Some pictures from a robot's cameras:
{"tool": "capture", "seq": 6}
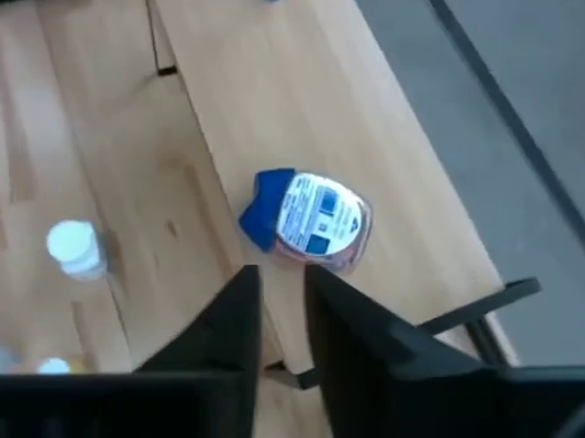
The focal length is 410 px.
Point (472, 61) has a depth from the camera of 176 centimeters.
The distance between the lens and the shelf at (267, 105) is 37 centimeters.
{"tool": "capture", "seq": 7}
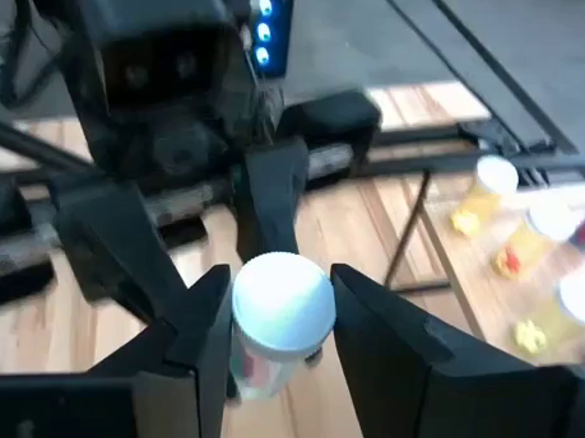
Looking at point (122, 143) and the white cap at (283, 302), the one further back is point (122, 143).
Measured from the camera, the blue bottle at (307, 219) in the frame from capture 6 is 31 centimeters away.
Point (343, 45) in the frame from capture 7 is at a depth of 234 centimeters.
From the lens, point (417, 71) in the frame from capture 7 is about 222 centimeters away.
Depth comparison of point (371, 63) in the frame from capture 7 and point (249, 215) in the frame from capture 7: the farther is point (371, 63) in the frame from capture 7.
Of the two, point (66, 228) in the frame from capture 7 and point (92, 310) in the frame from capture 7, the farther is point (92, 310) in the frame from capture 7.
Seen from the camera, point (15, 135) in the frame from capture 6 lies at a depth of 46 centimeters.
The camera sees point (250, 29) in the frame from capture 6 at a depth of 39 centimeters.
